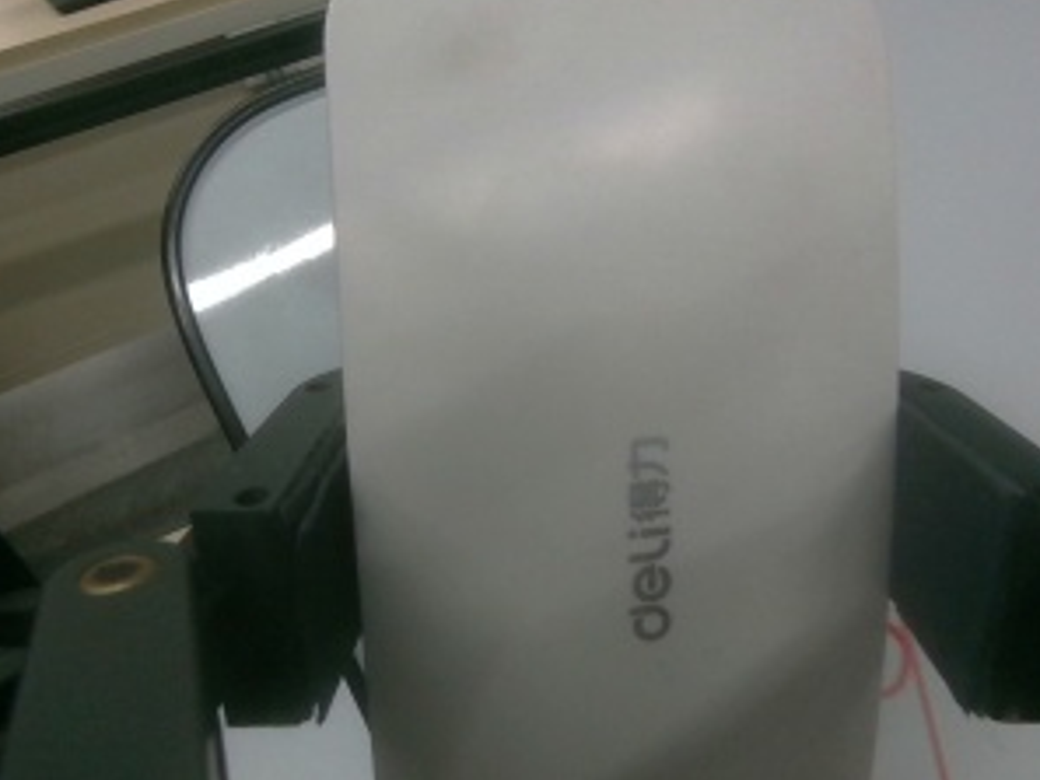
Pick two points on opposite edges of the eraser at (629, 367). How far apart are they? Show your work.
Actual size ≈ 5.9 cm
Edge pixels: (344, 367), (898, 367)
Apparent size = 898 - 344 = 554 px
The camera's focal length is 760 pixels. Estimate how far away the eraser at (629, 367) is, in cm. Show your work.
Distance from the camera = focal length × actual size / apparent size = 760 × 5.9 / 554 = 8.1 cm
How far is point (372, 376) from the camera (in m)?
0.08
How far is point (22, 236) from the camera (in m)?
1.21
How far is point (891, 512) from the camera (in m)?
0.09
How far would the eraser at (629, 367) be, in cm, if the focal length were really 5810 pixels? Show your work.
Distance from the camera = focal length × actual size / apparent size = 5810 × 5.9 / 554 = 61.9 cm
